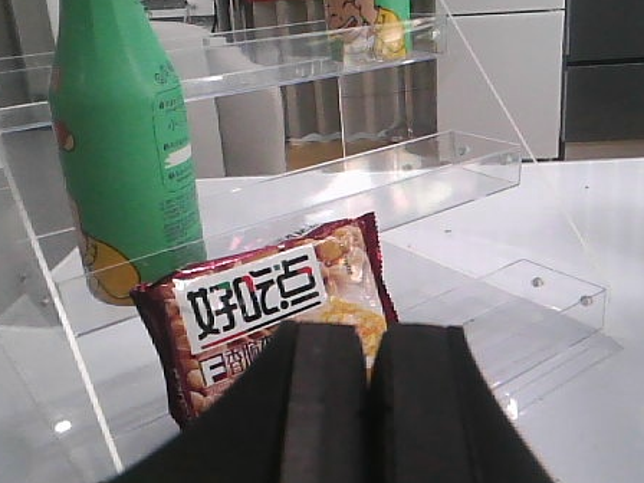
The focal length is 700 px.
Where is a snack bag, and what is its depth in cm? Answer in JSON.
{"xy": [213, 314], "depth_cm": 34.8}
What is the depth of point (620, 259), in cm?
63.6
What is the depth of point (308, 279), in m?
0.379
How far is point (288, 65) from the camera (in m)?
0.471
